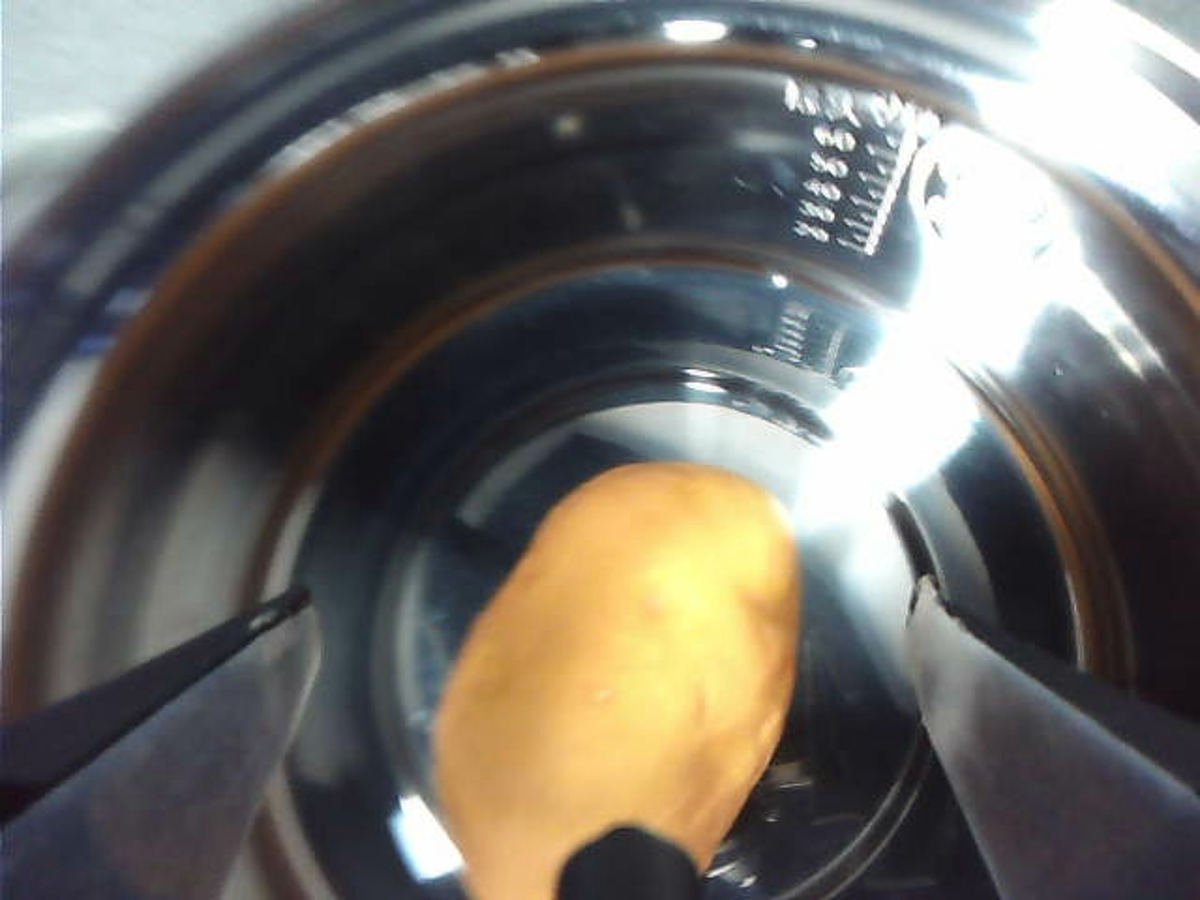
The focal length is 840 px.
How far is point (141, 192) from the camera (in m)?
0.151
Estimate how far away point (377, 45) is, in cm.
14.9
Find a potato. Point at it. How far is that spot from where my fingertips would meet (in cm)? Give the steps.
Where the fingertips would meet: pixel (614, 610), depth ~ 13.4 cm
Potato: pixel (629, 675), depth ~ 13.8 cm
Forward = object depth - fingertip depth = 13.8 - 13.4 = 0.4 cm
Right of the fingertips ~ 0.2 cm
Down from the fingertips ~ 1.1 cm
Total distance = sqrt(forward**2 + right**2 + down**2) = sqrt(0.4**2 + 0.2**2 + 1.1**2) = 1.2 cm
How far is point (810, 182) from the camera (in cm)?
16.8
